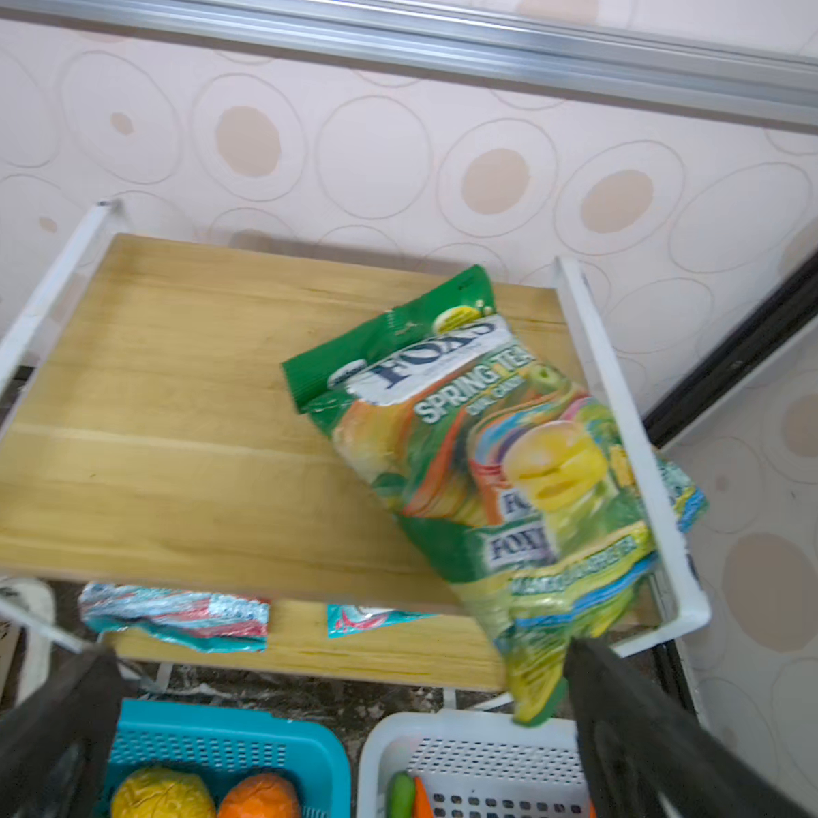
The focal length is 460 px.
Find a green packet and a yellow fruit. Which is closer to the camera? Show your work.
Green packet: pixel (478, 441), depth ~ 18.0 cm
Yellow fruit: pixel (164, 791), depth ~ 35.3 cm
Depths: 18.0 < 35.3
Closer to the camera: green packet
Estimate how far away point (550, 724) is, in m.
0.360
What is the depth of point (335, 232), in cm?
46.6
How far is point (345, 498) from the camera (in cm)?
20.5
